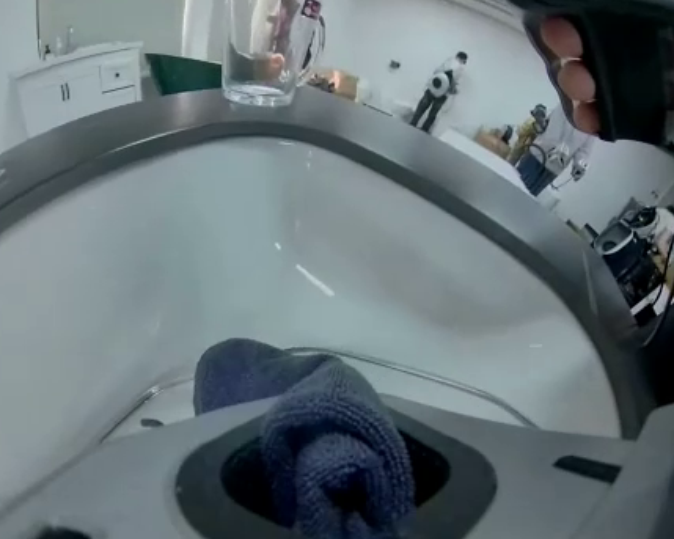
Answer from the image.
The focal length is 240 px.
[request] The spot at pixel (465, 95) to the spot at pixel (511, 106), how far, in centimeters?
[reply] 78 cm
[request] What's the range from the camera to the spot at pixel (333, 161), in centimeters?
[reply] 17 cm
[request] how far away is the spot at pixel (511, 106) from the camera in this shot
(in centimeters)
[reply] 301 cm
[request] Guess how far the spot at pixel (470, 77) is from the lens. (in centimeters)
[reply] 309 cm
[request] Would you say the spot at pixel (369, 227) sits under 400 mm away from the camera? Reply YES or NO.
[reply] YES
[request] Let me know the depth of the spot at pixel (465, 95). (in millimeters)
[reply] 3291 mm
